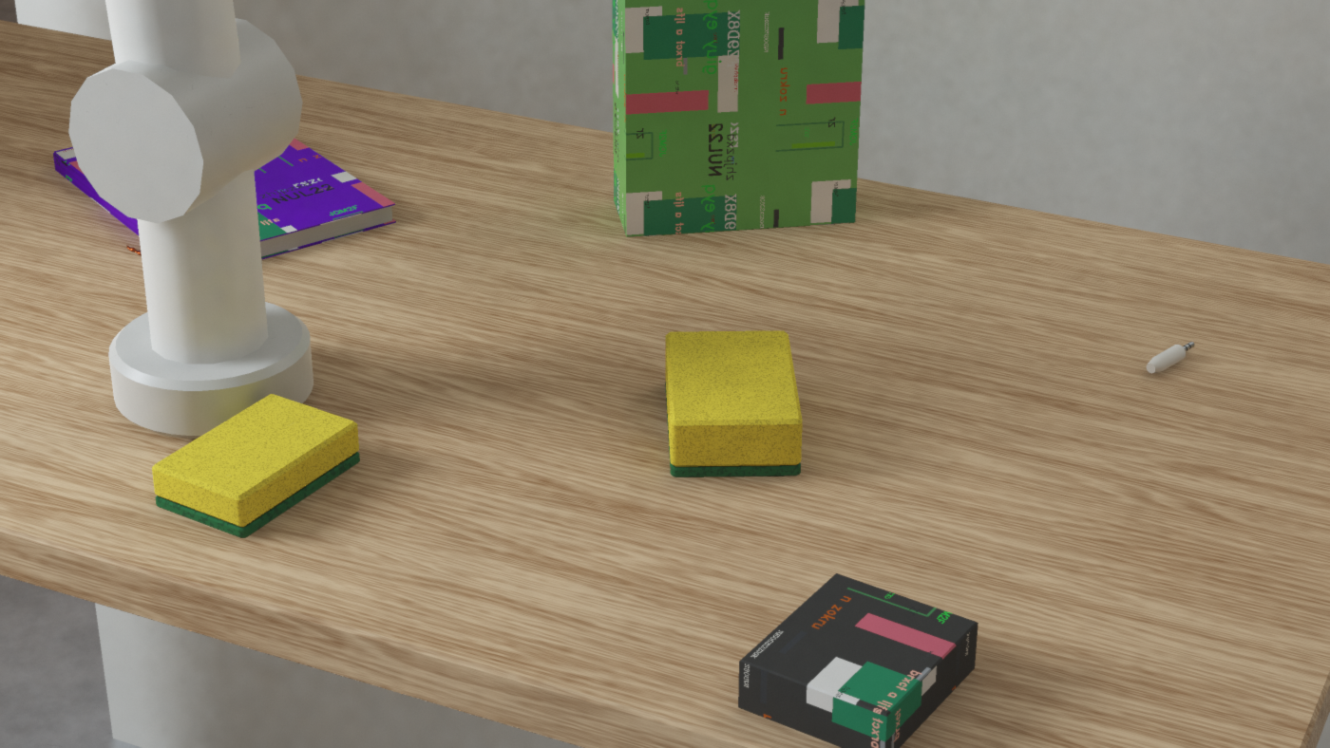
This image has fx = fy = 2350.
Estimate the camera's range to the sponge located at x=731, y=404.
1.22m
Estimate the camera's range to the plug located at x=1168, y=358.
1.32m
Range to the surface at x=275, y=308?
1.31m
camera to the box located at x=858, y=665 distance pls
1.02m
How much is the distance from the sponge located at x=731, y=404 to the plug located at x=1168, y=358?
0.27m
